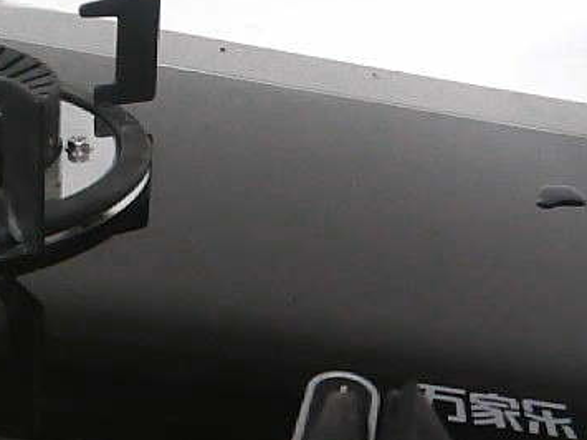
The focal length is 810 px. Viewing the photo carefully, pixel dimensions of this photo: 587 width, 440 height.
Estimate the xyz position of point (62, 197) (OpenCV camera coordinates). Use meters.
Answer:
(-0.079, -0.008, 0.294)

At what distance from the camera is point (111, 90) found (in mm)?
373

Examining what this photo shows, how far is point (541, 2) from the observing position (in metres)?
0.52

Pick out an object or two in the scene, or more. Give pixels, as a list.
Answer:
- small puddle (559, 199)

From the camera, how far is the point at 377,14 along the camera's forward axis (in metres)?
0.54

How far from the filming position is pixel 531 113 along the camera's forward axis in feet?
1.68

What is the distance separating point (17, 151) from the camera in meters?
0.25

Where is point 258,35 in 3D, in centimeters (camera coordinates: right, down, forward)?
(-2.3, -12.3, 54.8)

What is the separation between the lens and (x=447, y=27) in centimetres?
53.6

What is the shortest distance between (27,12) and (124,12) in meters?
0.21

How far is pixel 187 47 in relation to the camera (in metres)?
0.53

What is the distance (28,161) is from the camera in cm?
25.1

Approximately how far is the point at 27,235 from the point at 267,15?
1.042ft

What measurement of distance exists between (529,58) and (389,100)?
0.12 meters

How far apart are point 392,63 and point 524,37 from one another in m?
0.09
